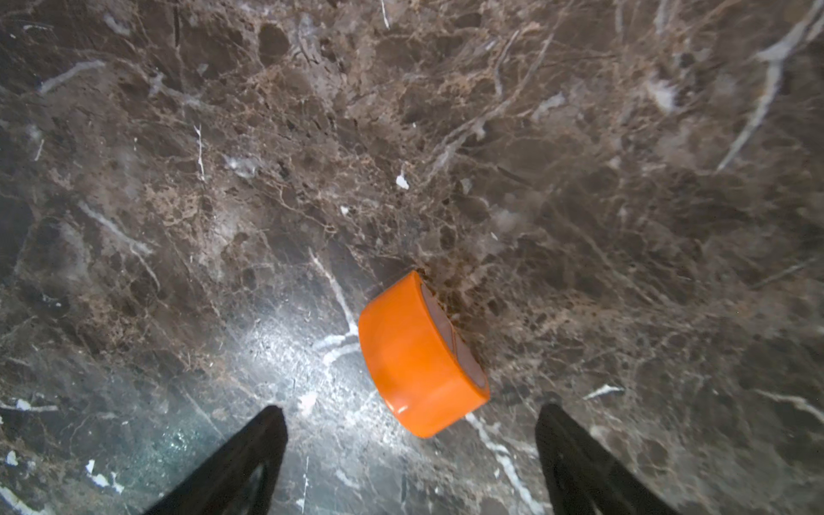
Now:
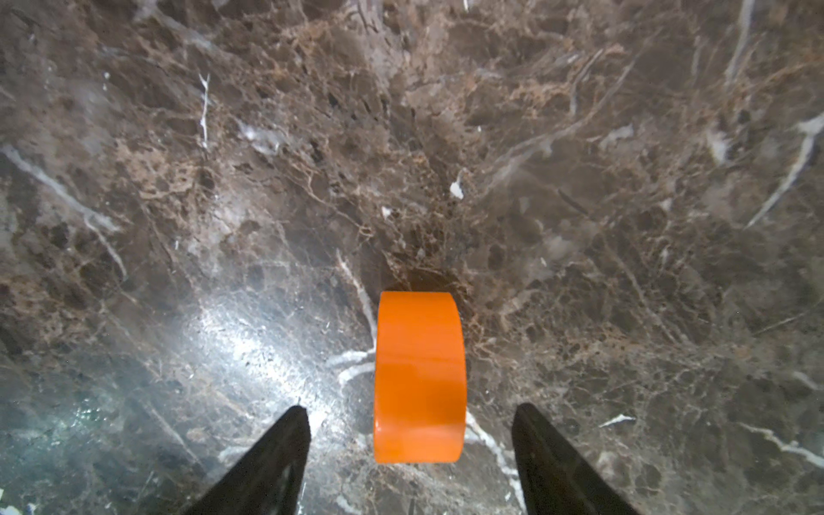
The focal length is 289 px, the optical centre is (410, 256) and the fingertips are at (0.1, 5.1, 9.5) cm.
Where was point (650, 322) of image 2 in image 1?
[620, 285]
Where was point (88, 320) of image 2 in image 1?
[138, 324]
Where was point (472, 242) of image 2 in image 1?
[423, 226]
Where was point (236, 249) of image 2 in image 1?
[233, 257]
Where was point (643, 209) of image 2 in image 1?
[590, 171]
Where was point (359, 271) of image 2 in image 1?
[329, 264]
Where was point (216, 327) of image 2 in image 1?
[225, 322]
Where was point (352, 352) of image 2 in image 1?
[333, 336]
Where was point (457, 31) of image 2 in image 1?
[382, 47]
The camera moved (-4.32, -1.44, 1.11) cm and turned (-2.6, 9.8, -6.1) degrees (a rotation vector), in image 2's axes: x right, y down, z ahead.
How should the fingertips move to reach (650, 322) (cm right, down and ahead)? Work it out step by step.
Match in image 1: (620, 285)
Lens distortion: small
With the camera's turn undone = (620, 285) rotated by (2.6, -9.8, 6.1) degrees = (549, 287)
Parallax in x = 549 - 650 = -101 px
Pixels from centre = 549 - 410 = 139 px
Depth = (focal length * move right - pixels from centre * move ahead) / parallax = (289 * (-4.32) - 139 * 1.11) / (-101) = (-1248.48 - 154.29) / (-101) = -1402.77 / (-101) = 13.9 cm
Right of the camera: about 11.6 cm
Down from the camera: about 3.0 cm
From the fingertips = (right, down, depth) - fingertips = (11.6, 3.0, 13.9) - (0.1, 5.1, 9.5) = (11.5, -2.1, 4.4) cm
Would the fingertips close on that exact spot? no
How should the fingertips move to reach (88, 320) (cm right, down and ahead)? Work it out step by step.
Match in image 1: (138, 324)
Lens distortion: small
With the camera's turn undone = (138, 324) rotated by (2.6, -9.8, 6.1) degrees = (22, 285)
Parallax in x = 22 - 88 = -66 px
Pixels from centre = 22 - 410 = -388 px
Depth = (focal length * move right - pixels from centre * move ahead) / parallax = (289 * (-4.32) - (-388) * 1.11) / (-66) = (-1248.48 - (-430.68)) / (-66) = -817.8 / (-66) = 12.4 cm
Right of the camera: about -13.9 cm
Down from the camera: about 2.6 cm
From the fingertips = (right, down, depth) - fingertips = (-13.9, 2.6, 12.4) - (0.1, 5.1, 9.5) = (-14.0, -2.5, 2.9) cm
Would the fingertips close on that exact spot? no
